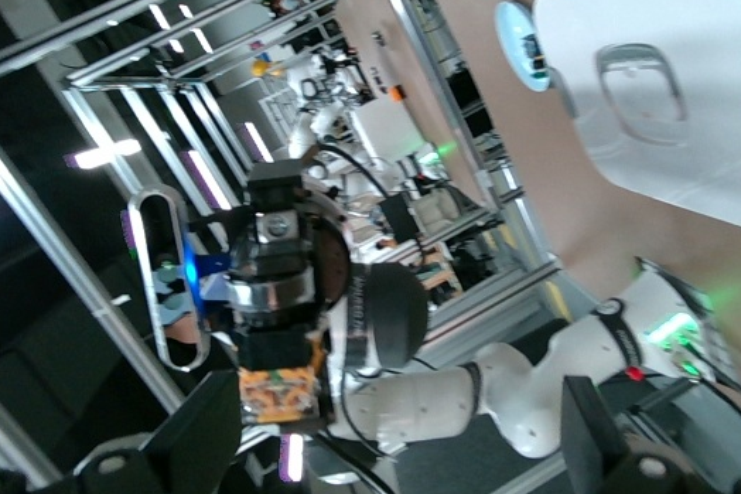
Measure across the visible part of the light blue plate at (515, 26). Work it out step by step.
Actual size ≈ 18.0 cm
Edges: (506, 2), (533, 90)
Apparent size = √((533 - 506)² + (90 - 2)²) = 92 px
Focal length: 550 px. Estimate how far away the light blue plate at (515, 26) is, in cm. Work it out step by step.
Depth = focal length × actual size / apparent size = 550 × 18.0 / 92 = 107.6 cm
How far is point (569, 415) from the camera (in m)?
0.139
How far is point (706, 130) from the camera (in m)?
0.419
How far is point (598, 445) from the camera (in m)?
0.114
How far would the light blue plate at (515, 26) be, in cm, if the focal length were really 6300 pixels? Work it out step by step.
Depth = focal length × actual size / apparent size = 6300 × 18.0 / 92 = 1232.6 cm
